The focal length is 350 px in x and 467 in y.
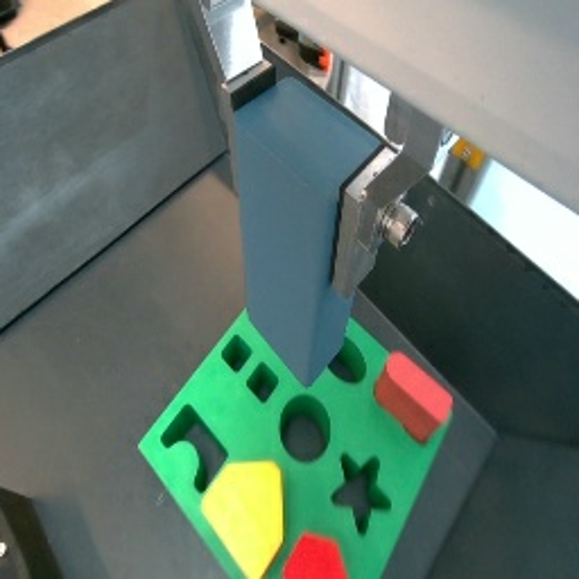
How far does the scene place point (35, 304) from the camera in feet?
1.526

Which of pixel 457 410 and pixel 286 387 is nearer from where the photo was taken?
pixel 286 387

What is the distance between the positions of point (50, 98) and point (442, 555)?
0.621 meters

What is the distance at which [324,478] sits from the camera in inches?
13.33

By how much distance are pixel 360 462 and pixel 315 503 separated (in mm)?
54

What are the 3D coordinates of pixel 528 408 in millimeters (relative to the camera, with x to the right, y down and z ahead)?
(261, 95, 372)

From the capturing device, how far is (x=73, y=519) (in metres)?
0.365

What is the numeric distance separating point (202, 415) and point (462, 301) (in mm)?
295

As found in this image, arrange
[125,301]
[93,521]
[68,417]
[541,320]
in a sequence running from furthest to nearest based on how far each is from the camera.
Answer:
[125,301] > [68,417] > [93,521] > [541,320]

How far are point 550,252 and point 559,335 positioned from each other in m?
0.222

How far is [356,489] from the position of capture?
0.370 m

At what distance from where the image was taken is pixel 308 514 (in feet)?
1.067

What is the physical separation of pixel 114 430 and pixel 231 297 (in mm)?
184

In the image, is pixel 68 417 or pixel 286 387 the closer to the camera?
pixel 286 387

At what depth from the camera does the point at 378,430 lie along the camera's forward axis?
35.8 cm

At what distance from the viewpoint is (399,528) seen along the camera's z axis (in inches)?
12.65

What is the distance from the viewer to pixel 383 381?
34.3cm

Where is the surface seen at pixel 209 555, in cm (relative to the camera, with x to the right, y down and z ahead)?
(-7.5, 20.2, 35.4)

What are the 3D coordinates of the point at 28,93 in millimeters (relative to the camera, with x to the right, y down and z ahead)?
(-330, -190, 452)

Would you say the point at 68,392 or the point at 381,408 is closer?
the point at 381,408

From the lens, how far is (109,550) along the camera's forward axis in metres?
0.354

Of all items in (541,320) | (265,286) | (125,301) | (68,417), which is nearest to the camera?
(265,286)

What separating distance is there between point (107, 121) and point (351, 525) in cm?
49.6
